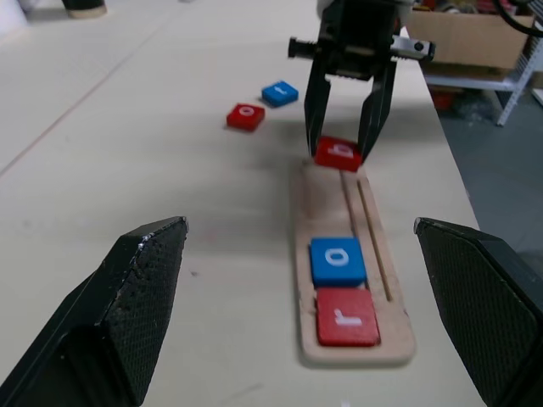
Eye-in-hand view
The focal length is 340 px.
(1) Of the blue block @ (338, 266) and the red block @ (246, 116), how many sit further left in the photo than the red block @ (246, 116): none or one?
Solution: none
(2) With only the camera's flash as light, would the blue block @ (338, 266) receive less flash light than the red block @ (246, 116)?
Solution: no
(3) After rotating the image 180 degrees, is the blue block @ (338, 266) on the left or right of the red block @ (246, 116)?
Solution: left
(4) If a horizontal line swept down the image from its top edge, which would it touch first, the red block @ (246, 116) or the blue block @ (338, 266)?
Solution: the red block
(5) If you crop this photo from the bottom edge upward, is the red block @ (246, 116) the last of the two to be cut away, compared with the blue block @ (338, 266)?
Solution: yes
